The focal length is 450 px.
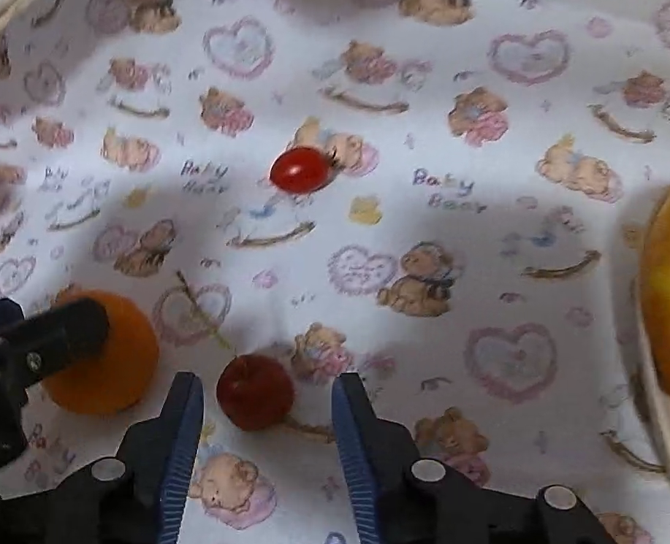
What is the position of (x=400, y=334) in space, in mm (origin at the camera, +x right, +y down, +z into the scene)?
(25, 23, 166)

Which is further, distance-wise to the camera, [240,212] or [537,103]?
[240,212]

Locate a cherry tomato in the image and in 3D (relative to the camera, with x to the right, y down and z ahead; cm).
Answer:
(300,169), at (-1.6, -4.9, 21.0)

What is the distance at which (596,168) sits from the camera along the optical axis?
0.648 feet

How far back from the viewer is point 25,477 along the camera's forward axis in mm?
139

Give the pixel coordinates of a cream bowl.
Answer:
[668,434]

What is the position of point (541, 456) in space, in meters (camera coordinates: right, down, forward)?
(0.071, 0.060, 0.130)

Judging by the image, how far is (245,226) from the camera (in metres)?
0.211

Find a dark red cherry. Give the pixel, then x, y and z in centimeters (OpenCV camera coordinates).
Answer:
(255,391), at (-2.5, 3.8, 14.0)

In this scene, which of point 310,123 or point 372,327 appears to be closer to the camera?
point 372,327

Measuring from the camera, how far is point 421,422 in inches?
5.66

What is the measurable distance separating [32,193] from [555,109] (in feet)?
1.099

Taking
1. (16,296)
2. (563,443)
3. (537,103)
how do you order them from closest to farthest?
1. (563,443)
2. (537,103)
3. (16,296)

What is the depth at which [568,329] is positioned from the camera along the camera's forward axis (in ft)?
0.512

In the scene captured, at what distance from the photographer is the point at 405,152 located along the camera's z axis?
0.220 metres

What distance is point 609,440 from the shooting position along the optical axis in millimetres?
127

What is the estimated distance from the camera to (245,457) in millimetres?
142

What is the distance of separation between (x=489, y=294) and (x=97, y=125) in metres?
0.246

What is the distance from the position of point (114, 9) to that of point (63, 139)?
0.393 ft

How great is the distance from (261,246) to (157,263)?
2.07 inches
